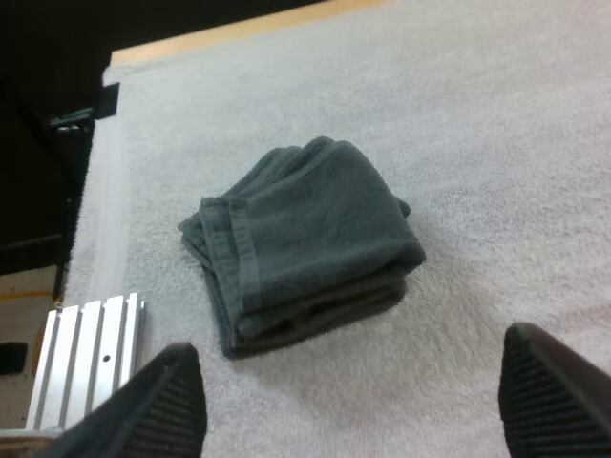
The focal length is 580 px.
[request] Range to point x=378, y=214? Tell me briefly.
[reply] Estimated at 443 millimetres.
[request] Between point x=175, y=401 and point x=159, y=290, which is at greater depth? Tell me briefly.
[reply] Point x=159, y=290 is further away.
[request] What distance is point x=292, y=62 from the camera at? Tell me briefly.
[reply] Close to 714 millimetres.
[request] how far is it point x=175, y=401 to point x=505, y=225
Tell me briefly.
[reply] I get 442 millimetres.
[request] From where the camera is, is point x=179, y=208 the more distant one compared to point x=75, y=318?
[reply] Yes
[request] Is point x=505, y=225 nearer than 300 millimetres to the camera or not?
[reply] No
[request] Determine the distance from point x=378, y=214 to point x=179, y=208. Tell me briefly.
[reply] Roughly 229 millimetres.
[request] Measure how far point x=159, y=290 and point x=292, y=62 are from each other. Tell me briefly.
[reply] That's roughly 348 millimetres.
